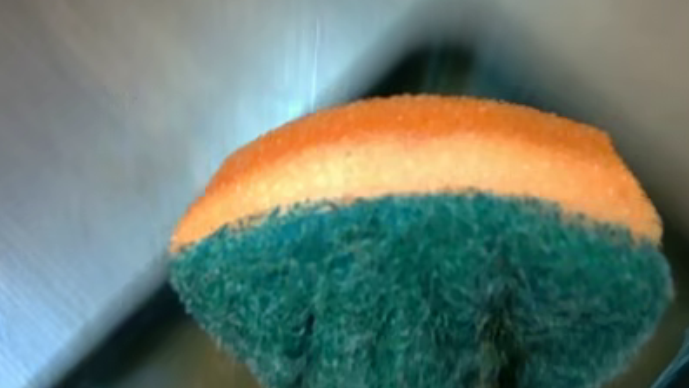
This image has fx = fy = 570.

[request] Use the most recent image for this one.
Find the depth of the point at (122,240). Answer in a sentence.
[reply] Relative to the camera, the point at (122,240) sits at a depth of 29.4cm.
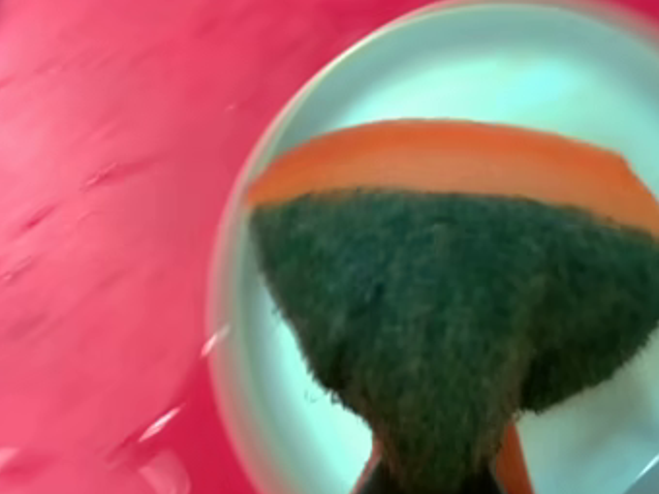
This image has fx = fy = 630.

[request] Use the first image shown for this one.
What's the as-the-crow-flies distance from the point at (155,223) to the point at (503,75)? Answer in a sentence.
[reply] The vector from the point at (155,223) to the point at (503,75) has a length of 19.3cm.
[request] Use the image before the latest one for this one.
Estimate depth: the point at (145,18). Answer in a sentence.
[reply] The distance from the camera to the point at (145,18) comes out to 32.3cm.
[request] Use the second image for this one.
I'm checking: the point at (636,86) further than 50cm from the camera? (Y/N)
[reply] N
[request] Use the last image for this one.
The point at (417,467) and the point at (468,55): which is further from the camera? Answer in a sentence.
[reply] Of the point at (417,467) and the point at (468,55), the one sitting further away is the point at (468,55).
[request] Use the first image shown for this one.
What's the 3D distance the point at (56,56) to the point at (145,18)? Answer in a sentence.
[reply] The estimated distance from the point at (145,18) to the point at (56,56) is 5.0cm.
